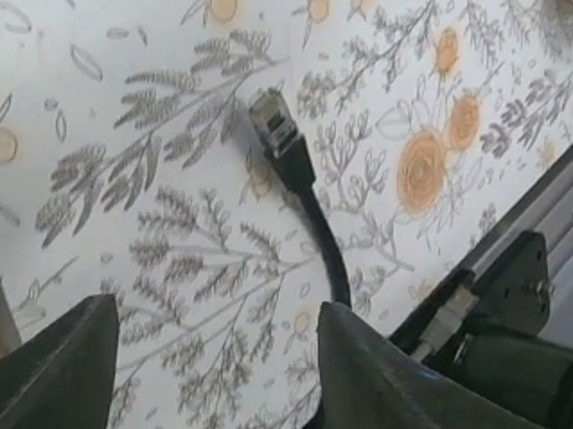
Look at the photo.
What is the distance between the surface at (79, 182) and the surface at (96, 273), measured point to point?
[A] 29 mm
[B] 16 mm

A

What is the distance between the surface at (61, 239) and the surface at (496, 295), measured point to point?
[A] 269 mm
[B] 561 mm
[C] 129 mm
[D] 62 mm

A

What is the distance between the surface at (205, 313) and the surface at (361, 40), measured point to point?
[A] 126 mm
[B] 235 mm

A

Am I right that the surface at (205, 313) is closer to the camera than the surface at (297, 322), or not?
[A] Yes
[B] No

A

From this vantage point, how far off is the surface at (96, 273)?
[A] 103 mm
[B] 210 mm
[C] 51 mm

B

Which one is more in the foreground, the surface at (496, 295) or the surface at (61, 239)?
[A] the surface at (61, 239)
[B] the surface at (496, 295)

A

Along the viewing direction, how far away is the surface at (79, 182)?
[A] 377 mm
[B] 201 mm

B

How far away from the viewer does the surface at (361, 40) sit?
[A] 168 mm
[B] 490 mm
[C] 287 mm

C

